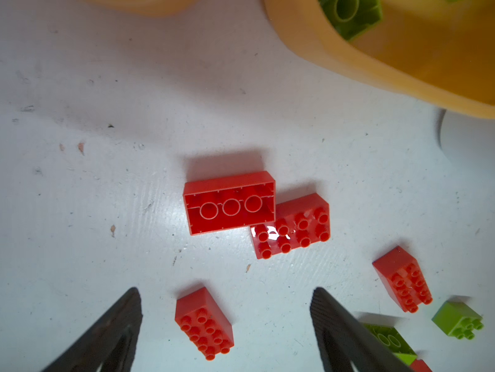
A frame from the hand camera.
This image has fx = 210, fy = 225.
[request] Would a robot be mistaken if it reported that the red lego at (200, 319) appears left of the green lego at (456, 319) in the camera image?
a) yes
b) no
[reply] b
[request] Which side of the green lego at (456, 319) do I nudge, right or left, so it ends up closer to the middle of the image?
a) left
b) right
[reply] b
